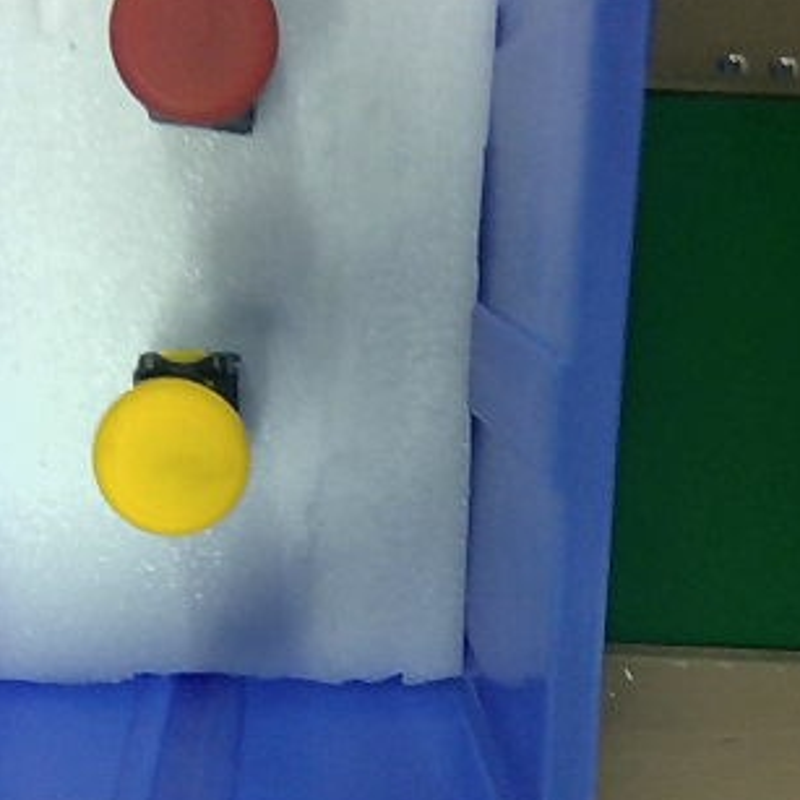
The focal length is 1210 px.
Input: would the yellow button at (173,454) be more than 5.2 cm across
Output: no
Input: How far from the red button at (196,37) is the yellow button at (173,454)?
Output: 10 cm
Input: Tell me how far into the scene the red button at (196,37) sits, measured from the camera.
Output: 28 cm
